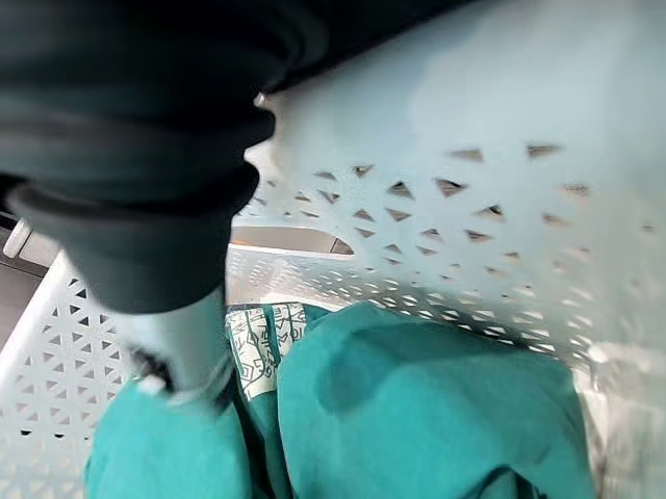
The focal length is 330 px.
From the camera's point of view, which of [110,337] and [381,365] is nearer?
[381,365]

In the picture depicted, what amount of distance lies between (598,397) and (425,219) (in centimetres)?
9.9

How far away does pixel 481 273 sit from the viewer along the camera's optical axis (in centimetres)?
9.4

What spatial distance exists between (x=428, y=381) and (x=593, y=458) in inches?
2.58

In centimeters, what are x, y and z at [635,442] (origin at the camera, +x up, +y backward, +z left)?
(-5.7, -10.3, -10.2)

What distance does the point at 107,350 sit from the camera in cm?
19.7

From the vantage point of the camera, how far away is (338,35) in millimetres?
53

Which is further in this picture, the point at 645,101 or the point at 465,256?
the point at 465,256

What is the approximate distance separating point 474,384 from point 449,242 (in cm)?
5.4

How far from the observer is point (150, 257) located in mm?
59

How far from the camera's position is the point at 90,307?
7.58 inches

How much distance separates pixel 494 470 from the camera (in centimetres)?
9.5

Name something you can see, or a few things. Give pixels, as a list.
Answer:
- patterned cloth (254, 342)

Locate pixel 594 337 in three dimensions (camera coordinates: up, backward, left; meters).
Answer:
(-0.021, -0.095, -0.081)

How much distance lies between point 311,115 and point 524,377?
108 mm

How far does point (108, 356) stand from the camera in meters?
0.20

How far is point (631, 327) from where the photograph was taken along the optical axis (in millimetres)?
83
